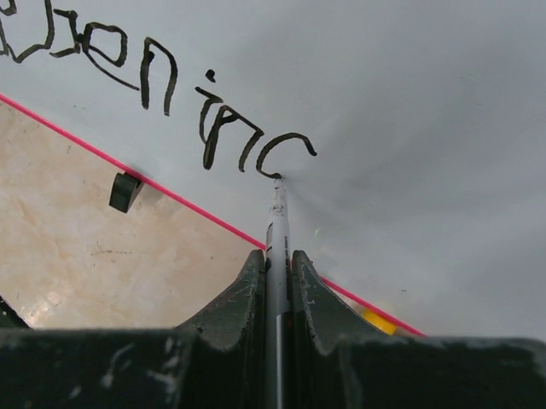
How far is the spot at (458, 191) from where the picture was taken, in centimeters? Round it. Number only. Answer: 15
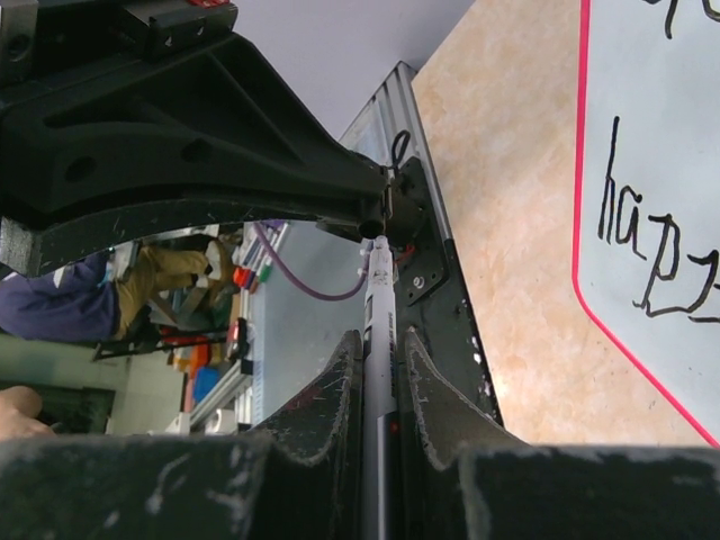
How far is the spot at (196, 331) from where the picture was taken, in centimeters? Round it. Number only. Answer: 381
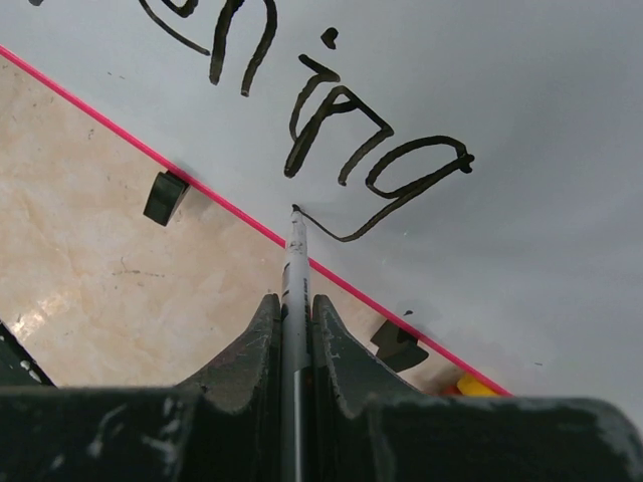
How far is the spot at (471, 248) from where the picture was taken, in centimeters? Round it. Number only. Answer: 16
